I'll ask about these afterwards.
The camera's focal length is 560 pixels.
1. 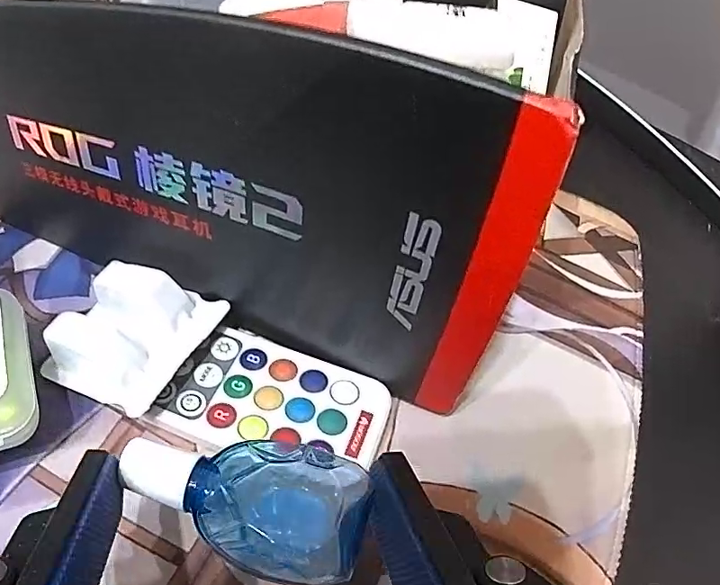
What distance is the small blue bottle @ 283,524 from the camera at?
about 10.3 cm
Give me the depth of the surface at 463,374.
about 15.6 cm
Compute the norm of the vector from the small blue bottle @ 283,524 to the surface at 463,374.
about 7.2 cm
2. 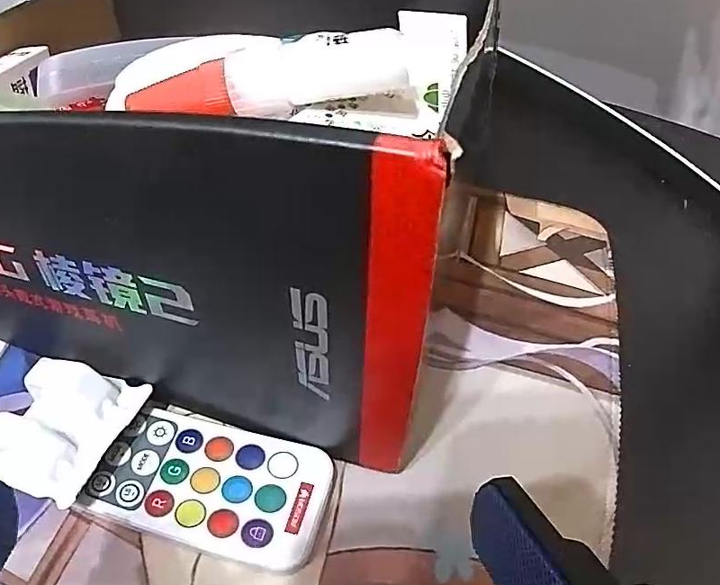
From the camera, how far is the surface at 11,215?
about 12.7 cm
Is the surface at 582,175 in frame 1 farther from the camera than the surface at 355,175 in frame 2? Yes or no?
yes
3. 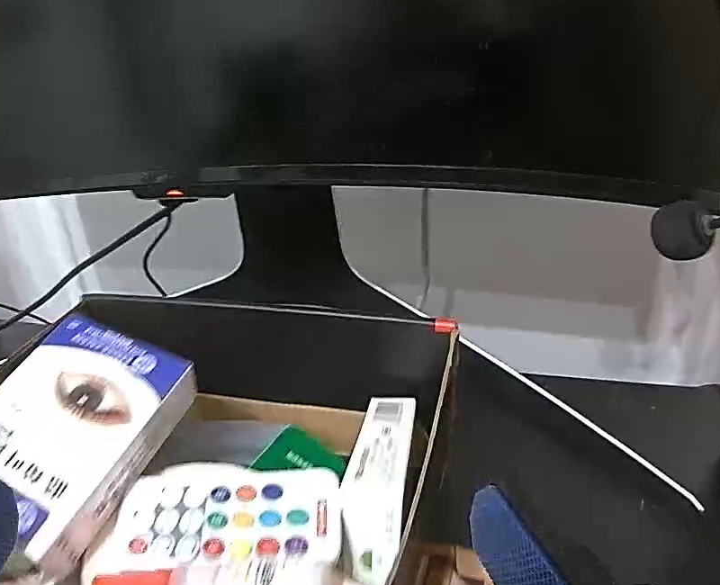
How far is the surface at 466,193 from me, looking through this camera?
about 52.1 cm
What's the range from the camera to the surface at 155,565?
about 17.4 cm
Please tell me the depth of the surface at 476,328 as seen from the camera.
about 58.8 cm
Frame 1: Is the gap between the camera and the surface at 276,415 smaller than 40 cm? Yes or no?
yes
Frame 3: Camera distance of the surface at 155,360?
about 23.1 cm
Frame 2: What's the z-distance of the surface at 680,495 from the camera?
about 16.0 cm
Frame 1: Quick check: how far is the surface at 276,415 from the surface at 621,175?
about 27.2 cm
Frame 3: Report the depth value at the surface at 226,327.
about 31.5 cm
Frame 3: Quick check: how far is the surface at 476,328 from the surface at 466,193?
about 15.0 cm
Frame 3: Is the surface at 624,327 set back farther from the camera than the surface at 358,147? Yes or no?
yes
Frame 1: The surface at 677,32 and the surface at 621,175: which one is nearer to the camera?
the surface at 621,175
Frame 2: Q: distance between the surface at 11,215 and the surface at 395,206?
about 10.5 cm
